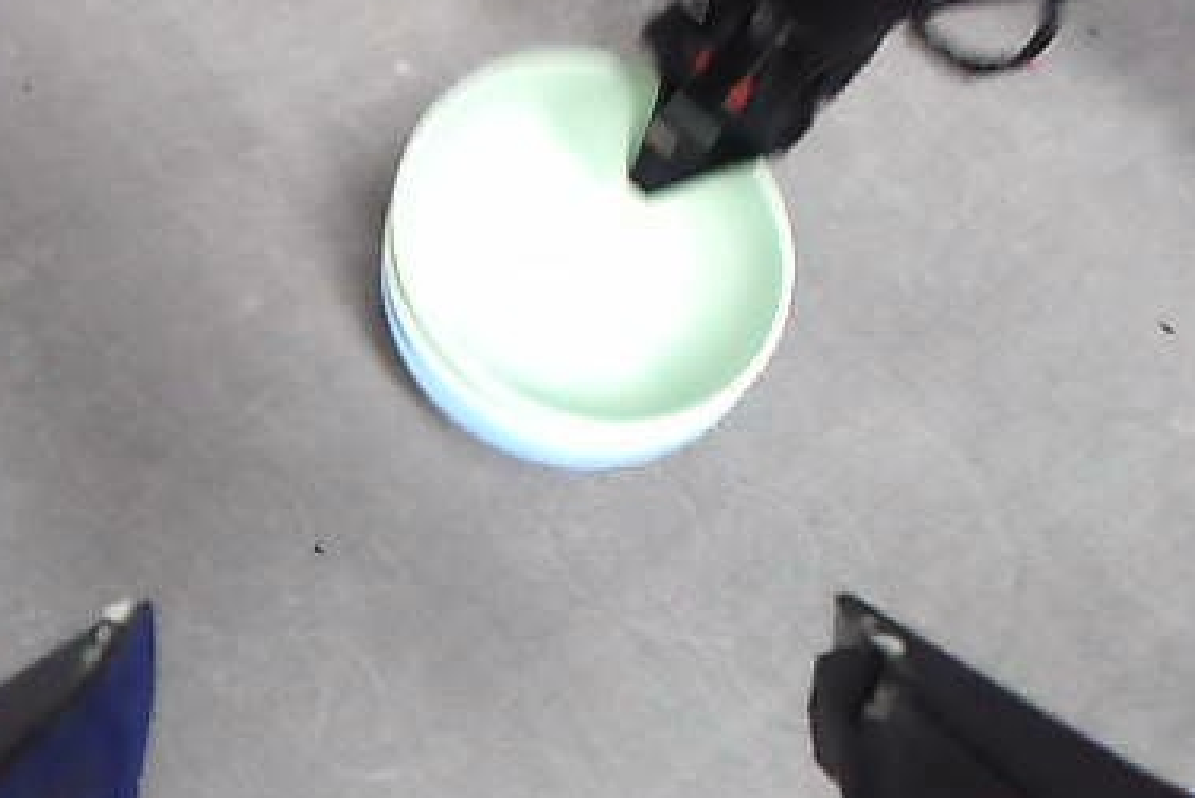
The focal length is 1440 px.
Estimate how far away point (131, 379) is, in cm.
55.4
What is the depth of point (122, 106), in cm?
61.2
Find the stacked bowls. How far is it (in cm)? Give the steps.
Pixel: (592, 252)
Opposite edges: (410, 134), (739, 400)
Span in pixels = sqrt((739 - 410)^2 + (400 - 134)^2) = 423 px
Actual span ≈ 14.3 cm
Depth = focal length * actual span / span in pixels = 1440 * 14.3 / 423 = 48.7 cm
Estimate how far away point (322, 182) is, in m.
0.600
